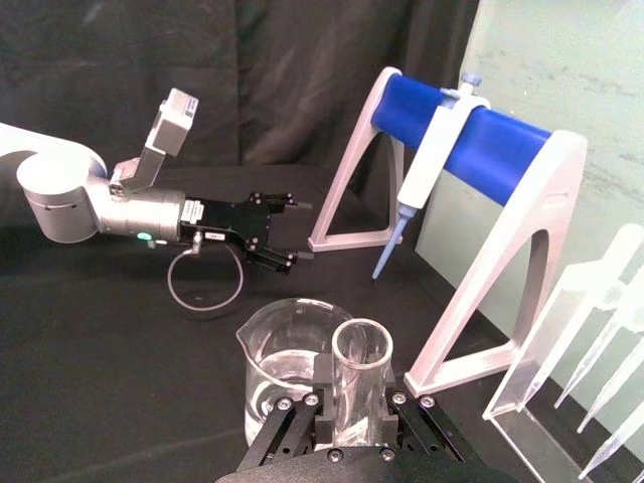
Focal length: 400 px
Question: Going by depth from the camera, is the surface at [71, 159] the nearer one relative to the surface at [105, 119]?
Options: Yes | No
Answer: Yes

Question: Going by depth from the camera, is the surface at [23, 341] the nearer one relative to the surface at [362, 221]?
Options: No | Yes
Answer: Yes

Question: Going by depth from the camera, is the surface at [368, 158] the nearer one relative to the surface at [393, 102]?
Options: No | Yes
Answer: No

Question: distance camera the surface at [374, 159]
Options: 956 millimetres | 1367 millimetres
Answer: 956 millimetres

